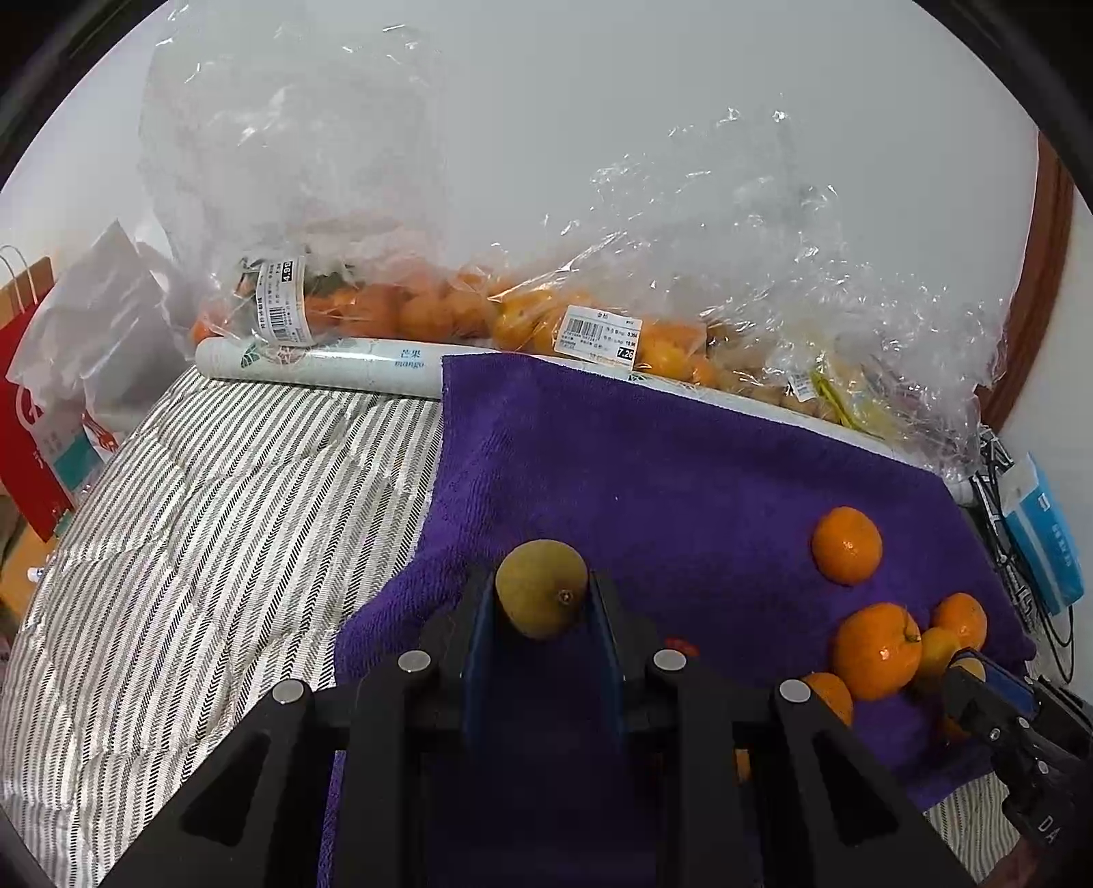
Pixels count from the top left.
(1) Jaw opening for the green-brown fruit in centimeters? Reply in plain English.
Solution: Looks like 2.4 centimetres.
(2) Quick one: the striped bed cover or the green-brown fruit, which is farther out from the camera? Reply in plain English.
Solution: I think the striped bed cover.
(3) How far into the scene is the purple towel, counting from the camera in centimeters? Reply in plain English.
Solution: Estimated at 20.3 centimetres.
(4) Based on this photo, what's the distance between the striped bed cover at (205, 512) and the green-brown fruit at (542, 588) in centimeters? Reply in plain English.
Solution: The distance is about 17.5 centimetres.
